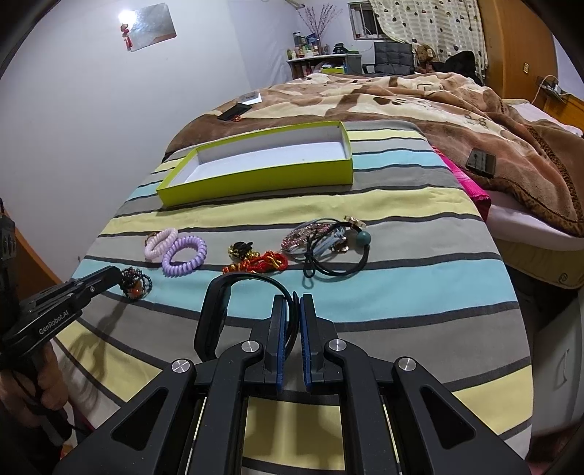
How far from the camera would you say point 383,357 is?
0.390 feet

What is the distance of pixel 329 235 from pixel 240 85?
2.122 metres

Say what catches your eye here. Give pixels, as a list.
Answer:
- black band (218, 310)

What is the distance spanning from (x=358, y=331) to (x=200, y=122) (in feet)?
3.210

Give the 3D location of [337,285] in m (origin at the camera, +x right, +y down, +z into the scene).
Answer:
(0.035, 0.030, 0.165)

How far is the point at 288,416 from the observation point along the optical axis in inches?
4.07

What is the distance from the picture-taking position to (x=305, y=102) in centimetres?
78.7

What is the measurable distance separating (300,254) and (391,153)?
8.50 inches

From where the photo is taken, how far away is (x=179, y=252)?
22.5 centimetres

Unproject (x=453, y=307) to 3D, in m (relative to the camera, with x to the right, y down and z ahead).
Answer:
(0.119, 0.045, 0.127)

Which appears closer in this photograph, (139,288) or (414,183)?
(139,288)

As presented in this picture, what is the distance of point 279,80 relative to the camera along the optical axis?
197.4 centimetres

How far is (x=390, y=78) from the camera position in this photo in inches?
36.25

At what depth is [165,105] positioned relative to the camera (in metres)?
1.203

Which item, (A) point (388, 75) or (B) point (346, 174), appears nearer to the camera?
(B) point (346, 174)

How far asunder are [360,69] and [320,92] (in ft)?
5.456

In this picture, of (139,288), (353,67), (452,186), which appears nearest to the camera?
(139,288)

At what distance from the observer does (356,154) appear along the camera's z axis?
30.1cm
